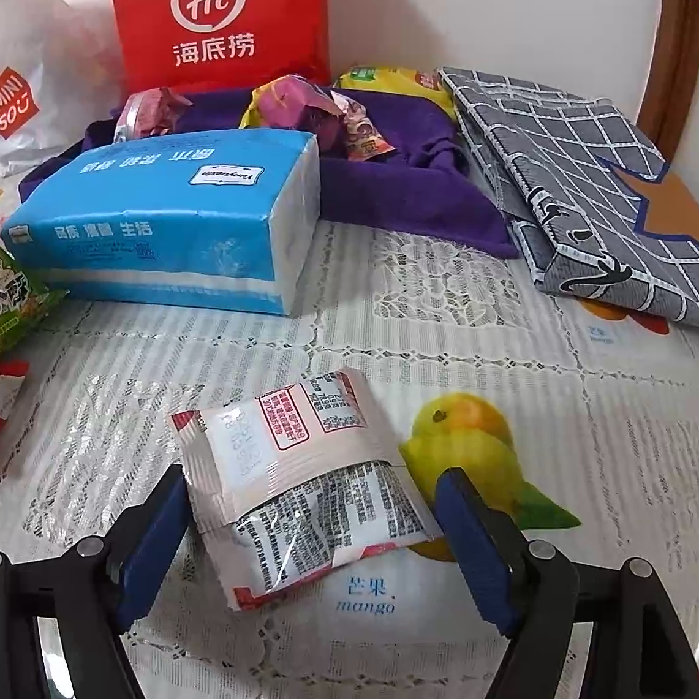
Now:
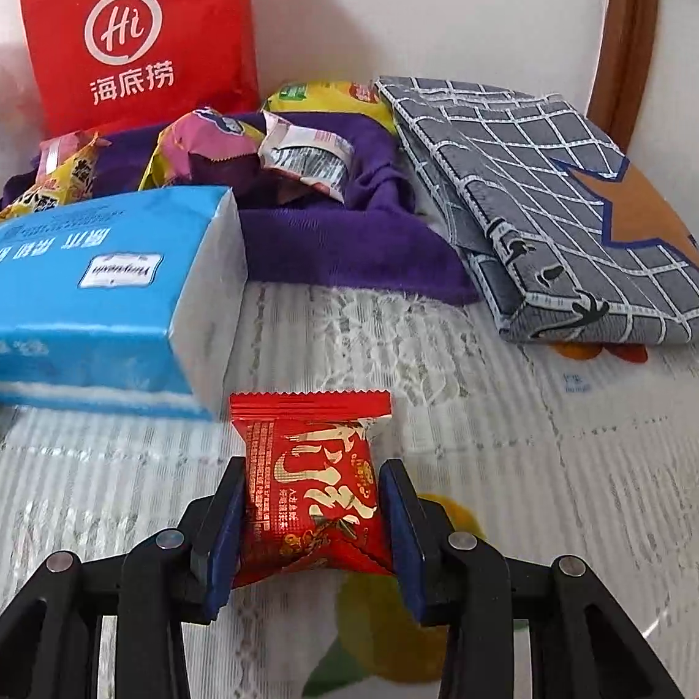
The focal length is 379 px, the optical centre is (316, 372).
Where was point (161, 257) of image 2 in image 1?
[262, 169]
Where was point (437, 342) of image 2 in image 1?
[480, 281]
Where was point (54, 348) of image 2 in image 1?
[158, 230]
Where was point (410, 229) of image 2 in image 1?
[464, 188]
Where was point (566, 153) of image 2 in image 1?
[611, 152]
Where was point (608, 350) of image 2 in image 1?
[631, 316]
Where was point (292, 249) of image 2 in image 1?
[361, 193]
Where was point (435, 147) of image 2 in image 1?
[489, 129]
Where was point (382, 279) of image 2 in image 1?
[436, 229]
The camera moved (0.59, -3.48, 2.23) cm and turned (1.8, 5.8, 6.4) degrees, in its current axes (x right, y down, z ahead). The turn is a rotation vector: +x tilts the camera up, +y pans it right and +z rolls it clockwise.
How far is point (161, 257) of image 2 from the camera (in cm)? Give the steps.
Match in image 1: (262, 169)
Lens distortion: too large to triangulate
Depth by eye ≈ 10.8 cm
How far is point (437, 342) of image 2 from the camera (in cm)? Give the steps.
Match in image 1: (480, 281)
Lens distortion: too large to triangulate
Depth by eye ≈ 16.3 cm
